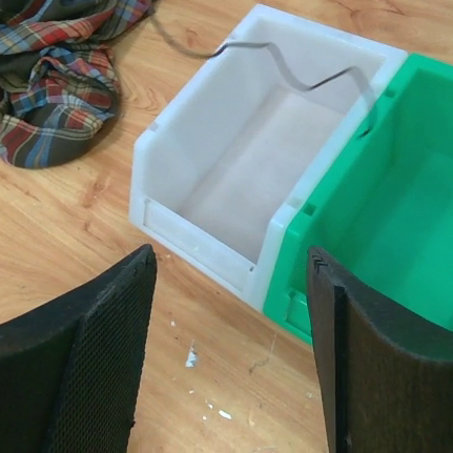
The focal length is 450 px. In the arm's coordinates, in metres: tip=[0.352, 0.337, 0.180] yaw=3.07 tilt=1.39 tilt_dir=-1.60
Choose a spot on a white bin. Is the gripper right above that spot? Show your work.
White bin: at (203, 238)
Going straight down, the gripper lands at: (296, 355)
Gap right in the picture ≈ -0.051 m
Gap up in the picture ≈ 0.066 m
Picture right, in the arm's axes = (cos(yaw), sin(yaw)) = (cos(3.07), sin(3.07)) = (-0.997, 0.072)
Picture up, in the arm's axes = (-sin(yaw), cos(yaw)) = (-0.072, -0.997)
Move = gap right × picture right + gap up × picture up = -0.051 × (-0.997, 0.072) + 0.066 × (-0.072, -0.997) = (0.046, -0.069) m
Target = tip + move = (0.352, 0.337) + (0.046, -0.069) = (0.398, 0.268) m
Length of the move = √(0.046² + (-0.069)²) = 0.083 m
Lined up (within 0.02 m)? 0.083 ≥ 0.02, so no
